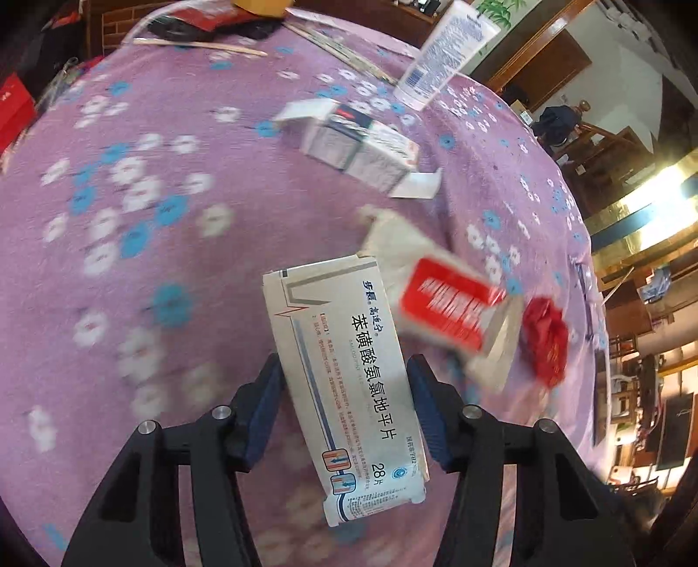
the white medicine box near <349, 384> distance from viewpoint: 4.1 in.
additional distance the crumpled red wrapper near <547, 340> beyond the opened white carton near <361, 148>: 1.0 in.
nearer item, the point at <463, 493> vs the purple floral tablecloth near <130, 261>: The point at <463, 493>.
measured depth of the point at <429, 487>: 5.2 in.
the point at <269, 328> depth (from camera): 5.2 in.
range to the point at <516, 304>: 5.7 in.
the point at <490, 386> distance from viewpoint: 5.9 in.
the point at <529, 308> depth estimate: 7.2 in.
